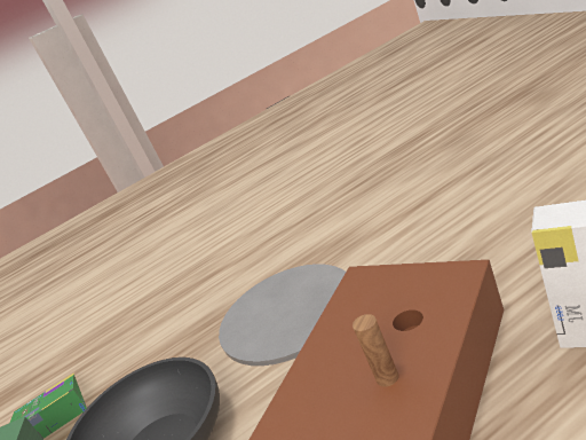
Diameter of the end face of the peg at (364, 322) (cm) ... 1.1
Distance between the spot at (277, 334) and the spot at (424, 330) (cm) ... 12.4
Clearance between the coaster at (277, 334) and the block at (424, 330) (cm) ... 1.0
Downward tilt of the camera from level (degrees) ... 25
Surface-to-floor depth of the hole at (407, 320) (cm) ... 1.1
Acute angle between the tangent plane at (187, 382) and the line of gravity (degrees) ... 40
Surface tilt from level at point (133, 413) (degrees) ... 37
